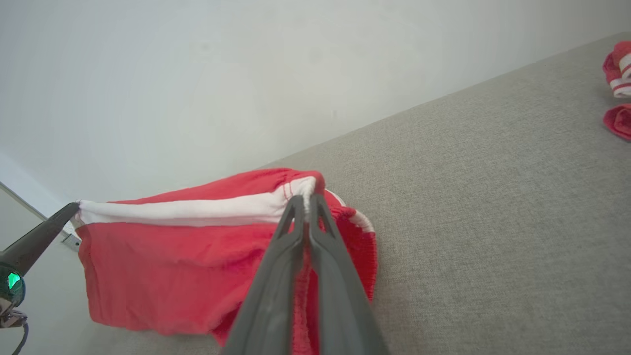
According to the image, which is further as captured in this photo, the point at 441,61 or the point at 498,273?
the point at 441,61

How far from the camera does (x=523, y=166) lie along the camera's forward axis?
0.18 meters

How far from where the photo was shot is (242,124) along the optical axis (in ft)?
1.96

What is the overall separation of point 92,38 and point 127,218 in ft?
2.01

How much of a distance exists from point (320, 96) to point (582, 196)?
1.531 feet

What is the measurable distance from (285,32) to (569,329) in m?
0.55

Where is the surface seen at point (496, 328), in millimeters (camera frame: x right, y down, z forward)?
(93, 68, 121)

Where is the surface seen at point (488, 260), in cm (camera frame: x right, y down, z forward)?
(10.5, 3.9, 14.5)

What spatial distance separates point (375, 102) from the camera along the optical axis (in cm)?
51.2

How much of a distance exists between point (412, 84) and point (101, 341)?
2.066 feet

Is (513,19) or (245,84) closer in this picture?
(513,19)

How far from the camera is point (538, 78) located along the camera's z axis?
0.27m

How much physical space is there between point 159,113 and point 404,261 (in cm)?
69.9

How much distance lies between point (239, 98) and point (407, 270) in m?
0.54

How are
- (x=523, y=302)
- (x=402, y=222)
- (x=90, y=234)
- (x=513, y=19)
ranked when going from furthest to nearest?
(x=513, y=19) → (x=90, y=234) → (x=402, y=222) → (x=523, y=302)

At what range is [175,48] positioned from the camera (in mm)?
519

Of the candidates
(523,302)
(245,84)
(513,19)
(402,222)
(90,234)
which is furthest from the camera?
(245,84)

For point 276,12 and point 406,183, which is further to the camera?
point 276,12

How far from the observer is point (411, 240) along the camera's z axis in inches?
7.03

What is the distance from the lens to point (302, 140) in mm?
591

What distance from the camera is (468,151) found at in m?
0.22

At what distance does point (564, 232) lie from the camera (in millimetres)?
134

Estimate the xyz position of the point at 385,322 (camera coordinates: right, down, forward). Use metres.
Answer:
(0.042, 0.077, 0.148)
